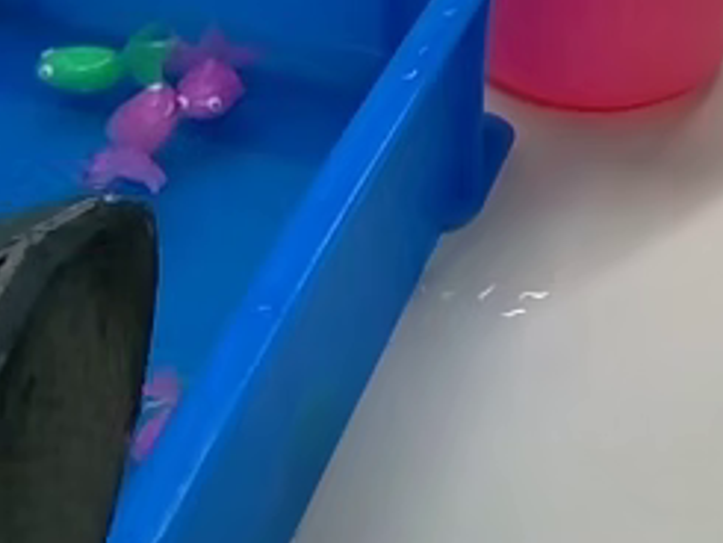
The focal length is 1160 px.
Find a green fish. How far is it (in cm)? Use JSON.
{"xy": [66, 66], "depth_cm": 32.6}
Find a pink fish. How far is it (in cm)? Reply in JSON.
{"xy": [140, 125], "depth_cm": 31.1}
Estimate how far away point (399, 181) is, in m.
0.250
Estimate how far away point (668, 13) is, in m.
0.317
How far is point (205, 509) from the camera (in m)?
0.189
